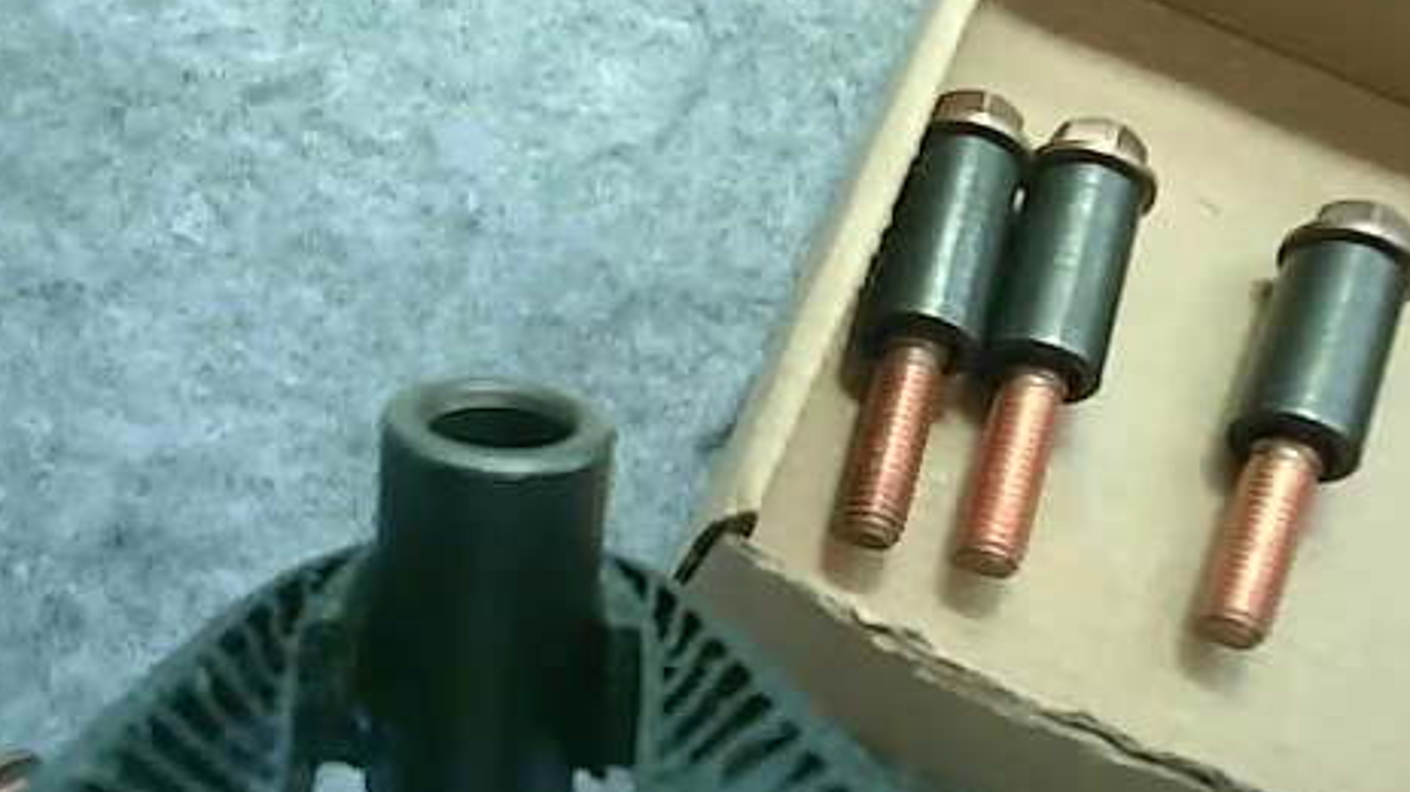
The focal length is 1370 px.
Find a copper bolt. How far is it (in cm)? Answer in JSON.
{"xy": [893, 424], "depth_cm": 19.7}
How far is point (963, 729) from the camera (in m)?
0.159
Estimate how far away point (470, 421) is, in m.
0.118
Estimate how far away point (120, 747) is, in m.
0.093
